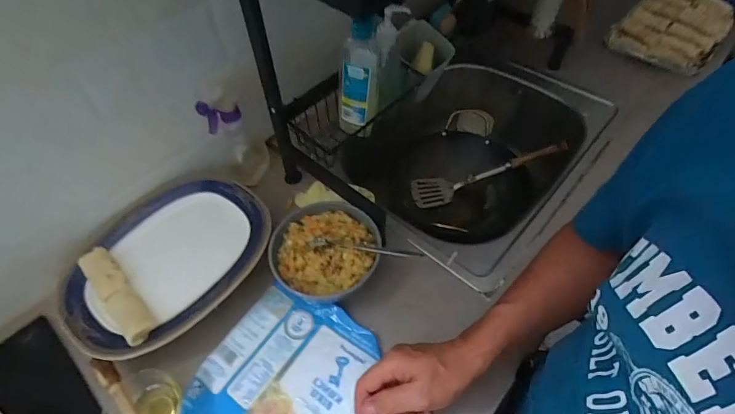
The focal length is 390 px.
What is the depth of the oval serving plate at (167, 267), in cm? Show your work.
Edges: (76, 346), (254, 193)
True span ~ 34.3 cm
Span in the image = sqrt((254 - 76)**2 + (346 - 193)**2) = 235 px
Distance = focal length * true span / span in the image = 390 * 34.3 / 235 = 56.9 cm
